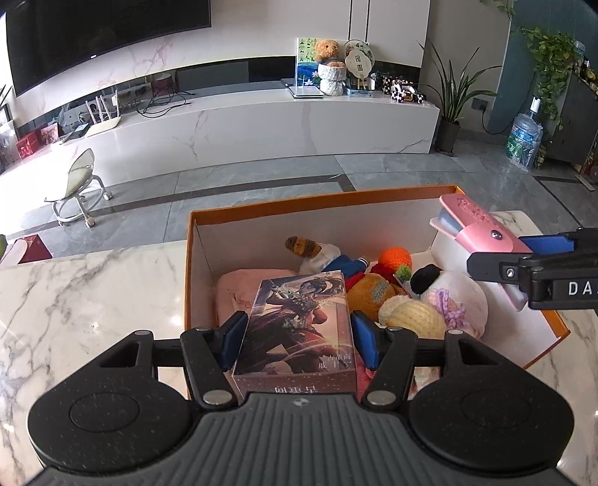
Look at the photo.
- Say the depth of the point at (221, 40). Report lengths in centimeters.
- 104.4 cm
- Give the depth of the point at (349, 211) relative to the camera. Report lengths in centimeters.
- 27.4 cm
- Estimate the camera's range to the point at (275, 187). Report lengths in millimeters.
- 1173 mm
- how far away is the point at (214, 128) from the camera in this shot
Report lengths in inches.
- 45.5 in
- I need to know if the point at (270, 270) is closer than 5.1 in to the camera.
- no
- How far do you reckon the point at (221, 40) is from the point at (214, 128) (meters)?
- 0.482 m
